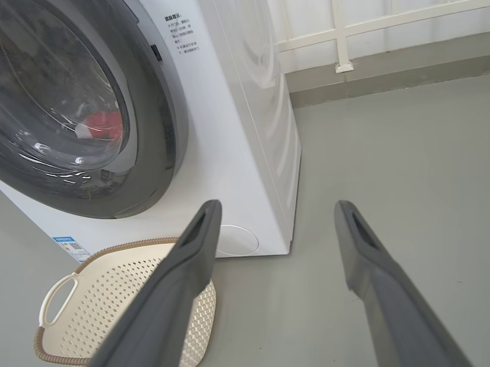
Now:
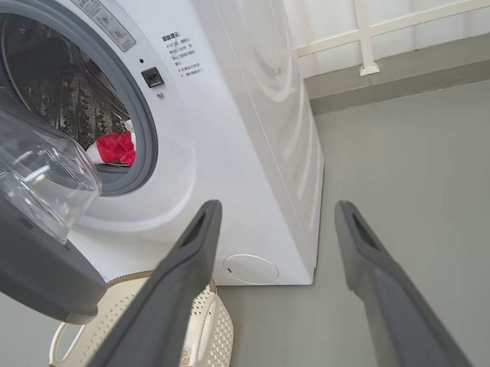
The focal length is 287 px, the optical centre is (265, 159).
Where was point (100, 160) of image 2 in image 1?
[90, 137]
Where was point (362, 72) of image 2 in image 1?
[337, 69]
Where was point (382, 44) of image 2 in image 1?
[356, 45]
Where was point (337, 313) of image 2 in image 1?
[311, 279]
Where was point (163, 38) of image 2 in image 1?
[165, 18]
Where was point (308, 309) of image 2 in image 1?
[285, 277]
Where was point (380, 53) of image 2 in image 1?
[354, 53]
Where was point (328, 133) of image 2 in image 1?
[305, 125]
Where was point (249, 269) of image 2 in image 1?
[231, 241]
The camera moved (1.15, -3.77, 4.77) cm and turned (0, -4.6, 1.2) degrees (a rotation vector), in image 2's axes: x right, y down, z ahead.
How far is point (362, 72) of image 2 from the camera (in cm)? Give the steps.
Same point in image 1: (337, 69)
Lens distortion: small
Without the rotation = (337, 69) rotated by (0, 4.6, -1.2) degrees = (360, 65)
Parallax in y = 65 - 72 = -7 px, too small to triangulate
Estimated depth ≈ 103.4 cm
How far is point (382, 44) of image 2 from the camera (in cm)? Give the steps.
Same point in image 1: (356, 45)
Lens distortion: small
Without the rotation = (356, 45) rotated by (0, 4.6, -1.2) degrees = (380, 39)
Parallax in y = 39 - 44 = -5 px, too small to triangulate
Estimated depth ≈ 110.1 cm
